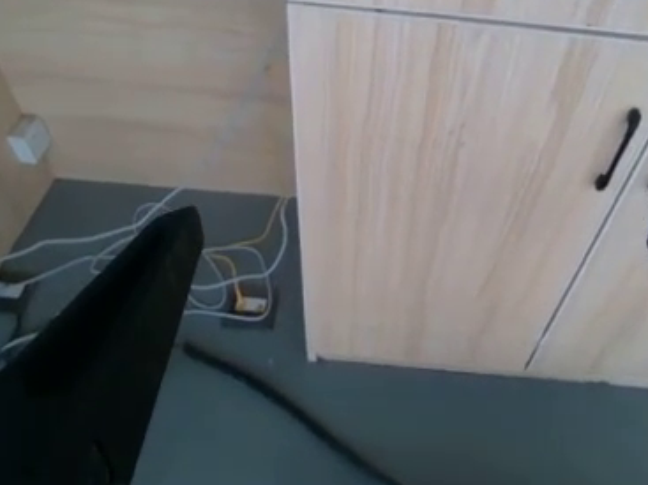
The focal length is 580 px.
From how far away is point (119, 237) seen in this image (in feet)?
4.795

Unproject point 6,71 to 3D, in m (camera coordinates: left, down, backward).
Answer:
(0.673, -0.367, -1.367)

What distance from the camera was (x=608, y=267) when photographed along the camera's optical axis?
886 mm

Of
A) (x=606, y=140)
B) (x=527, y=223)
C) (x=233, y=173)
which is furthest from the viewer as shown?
(x=233, y=173)

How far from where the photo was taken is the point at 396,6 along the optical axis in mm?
619

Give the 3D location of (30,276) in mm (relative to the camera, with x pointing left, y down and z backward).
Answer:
(647, 76, -1414)

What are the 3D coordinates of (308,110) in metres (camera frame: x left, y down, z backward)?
(0.016, -0.162, -0.740)

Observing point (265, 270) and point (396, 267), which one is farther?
point (265, 270)

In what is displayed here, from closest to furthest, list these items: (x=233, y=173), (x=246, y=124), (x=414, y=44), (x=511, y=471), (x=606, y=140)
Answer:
(x=414, y=44) < (x=606, y=140) < (x=511, y=471) < (x=246, y=124) < (x=233, y=173)

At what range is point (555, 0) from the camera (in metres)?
0.586

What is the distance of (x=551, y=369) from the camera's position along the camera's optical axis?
3.759 feet

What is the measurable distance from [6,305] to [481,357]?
102.4cm

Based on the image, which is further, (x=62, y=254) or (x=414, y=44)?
(x=62, y=254)

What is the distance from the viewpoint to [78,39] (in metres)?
1.274

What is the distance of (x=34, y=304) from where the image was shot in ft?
4.507

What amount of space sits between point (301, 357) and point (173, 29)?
2.333 feet

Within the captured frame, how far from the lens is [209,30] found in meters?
1.207

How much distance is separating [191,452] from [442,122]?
802 millimetres

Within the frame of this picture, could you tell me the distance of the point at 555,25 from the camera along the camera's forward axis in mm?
606

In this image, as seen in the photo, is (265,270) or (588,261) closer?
(588,261)

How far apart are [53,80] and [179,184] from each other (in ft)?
1.162

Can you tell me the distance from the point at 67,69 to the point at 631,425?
1.385 meters

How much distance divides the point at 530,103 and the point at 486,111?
0.052 meters
